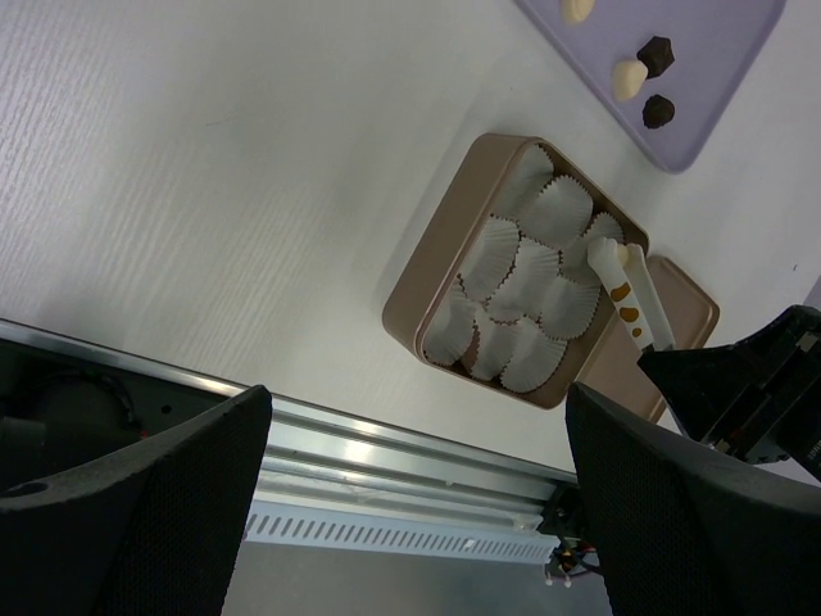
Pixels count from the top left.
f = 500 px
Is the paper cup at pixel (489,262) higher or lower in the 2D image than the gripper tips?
The paper cup at pixel (489,262) is higher in the 2D image.

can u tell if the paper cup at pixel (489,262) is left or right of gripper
Right, judging by the image.

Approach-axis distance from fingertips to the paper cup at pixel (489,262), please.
About 20.2 cm along the axis.

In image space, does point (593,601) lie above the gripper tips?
No.

